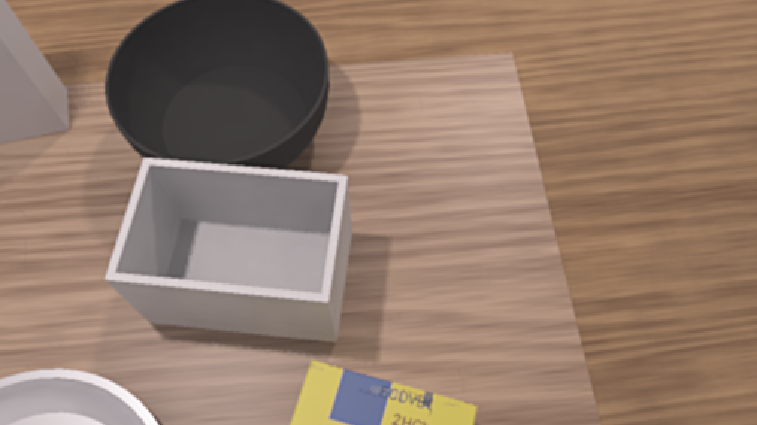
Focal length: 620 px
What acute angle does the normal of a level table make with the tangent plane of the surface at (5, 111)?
0°
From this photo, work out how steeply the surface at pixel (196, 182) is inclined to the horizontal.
90°
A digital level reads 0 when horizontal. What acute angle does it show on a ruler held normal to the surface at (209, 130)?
90°
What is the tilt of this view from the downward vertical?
29°
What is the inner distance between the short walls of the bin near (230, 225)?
10.1 cm
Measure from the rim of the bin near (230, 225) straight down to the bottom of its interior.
6.1 cm
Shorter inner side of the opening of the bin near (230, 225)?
6.3 cm
